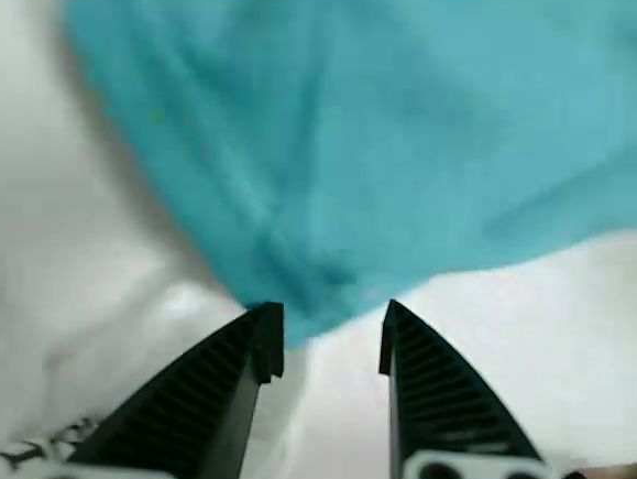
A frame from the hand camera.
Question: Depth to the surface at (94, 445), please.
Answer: 3.2 inches

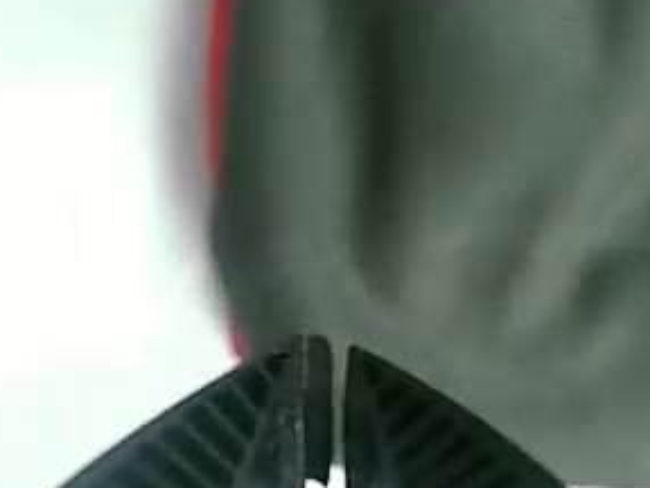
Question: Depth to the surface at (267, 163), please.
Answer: 6.3 inches

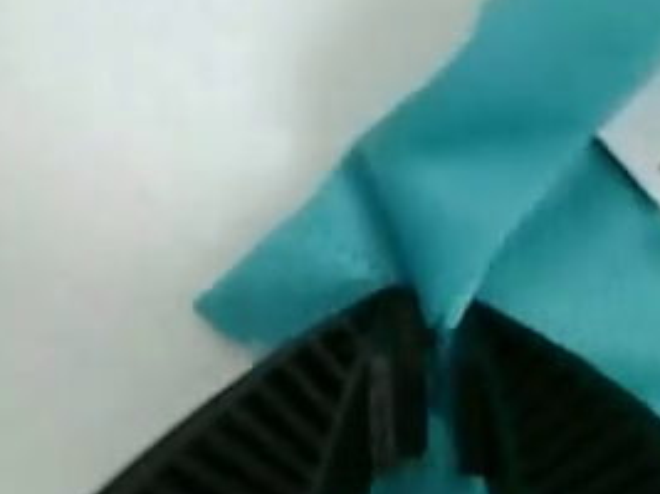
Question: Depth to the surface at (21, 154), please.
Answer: 6.1 inches

